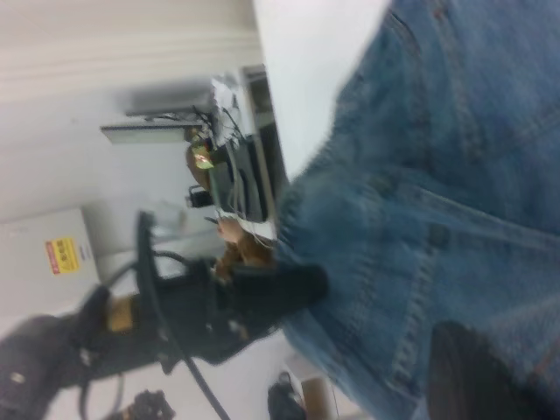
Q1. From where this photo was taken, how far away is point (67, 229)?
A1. 326 cm.

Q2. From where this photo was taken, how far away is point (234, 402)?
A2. 374 cm.

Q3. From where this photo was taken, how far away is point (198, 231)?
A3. 338 cm.

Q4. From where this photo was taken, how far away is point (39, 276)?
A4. 326 cm.

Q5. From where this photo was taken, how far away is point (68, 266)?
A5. 329 cm.

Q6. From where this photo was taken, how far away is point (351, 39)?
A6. 56 cm.

